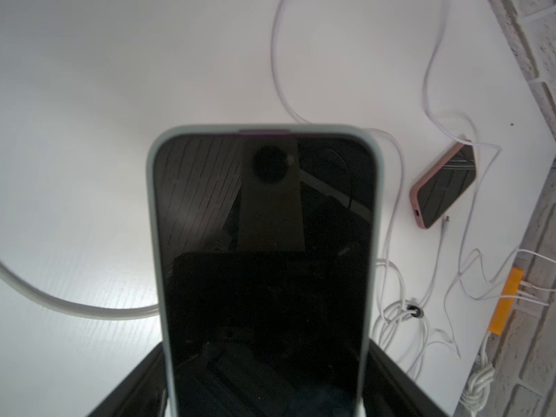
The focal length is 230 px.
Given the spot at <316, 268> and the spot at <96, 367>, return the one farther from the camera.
The spot at <96, 367>, it's more distant.
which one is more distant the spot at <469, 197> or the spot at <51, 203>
It would be the spot at <469, 197>.
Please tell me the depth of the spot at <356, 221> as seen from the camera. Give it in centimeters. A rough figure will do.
I'd say 8 cm.
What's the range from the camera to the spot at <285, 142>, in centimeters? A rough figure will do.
It's about 7 cm away.
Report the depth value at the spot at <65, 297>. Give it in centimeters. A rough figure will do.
Approximately 18 cm.
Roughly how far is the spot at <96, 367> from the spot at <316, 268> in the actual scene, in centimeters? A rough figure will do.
About 24 cm apart.
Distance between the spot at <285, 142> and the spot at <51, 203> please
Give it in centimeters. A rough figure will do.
The distance is about 20 cm.
